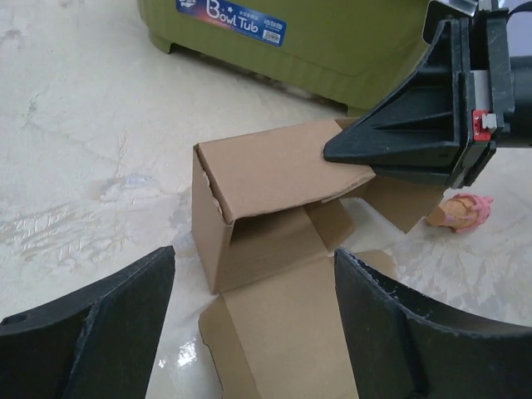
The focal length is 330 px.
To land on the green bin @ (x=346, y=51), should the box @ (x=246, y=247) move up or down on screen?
up

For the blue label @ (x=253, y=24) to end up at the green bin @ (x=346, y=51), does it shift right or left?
right

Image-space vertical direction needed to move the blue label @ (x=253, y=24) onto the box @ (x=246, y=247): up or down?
down

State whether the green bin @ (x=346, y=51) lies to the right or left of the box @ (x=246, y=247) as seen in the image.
right

